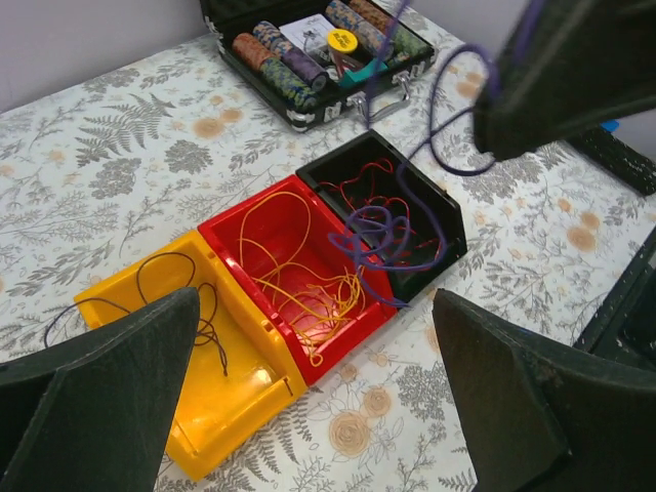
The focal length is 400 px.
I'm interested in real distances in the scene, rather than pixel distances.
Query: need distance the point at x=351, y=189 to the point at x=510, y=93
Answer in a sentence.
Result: It comes to 428 mm.
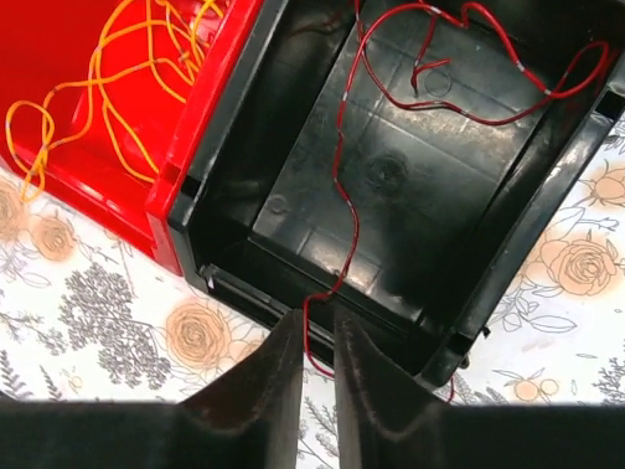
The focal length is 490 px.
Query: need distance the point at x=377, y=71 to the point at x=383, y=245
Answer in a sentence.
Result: It comes to 84 mm.
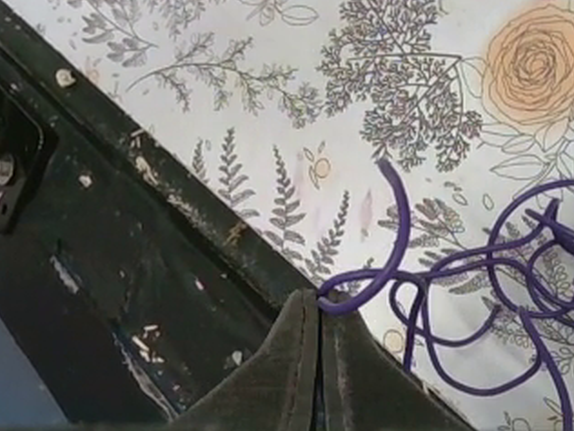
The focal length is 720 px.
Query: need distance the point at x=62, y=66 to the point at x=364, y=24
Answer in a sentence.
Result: It comes to 224 mm.
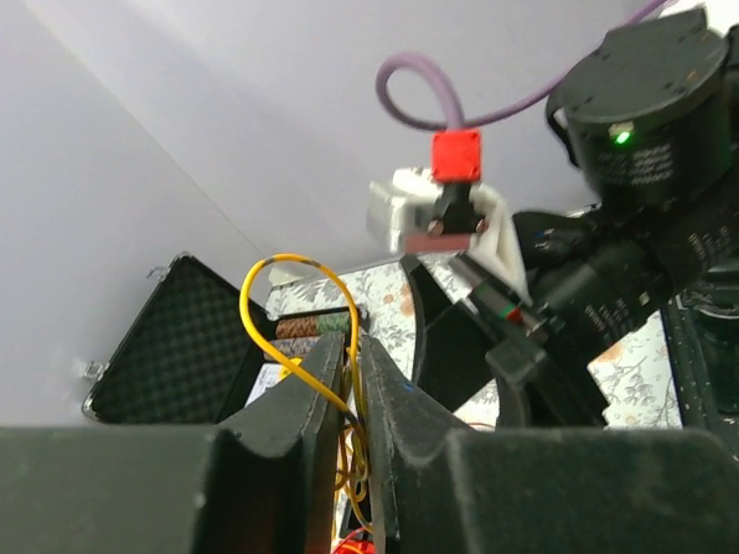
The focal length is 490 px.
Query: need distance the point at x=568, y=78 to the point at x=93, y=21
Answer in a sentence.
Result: It comes to 768 mm.
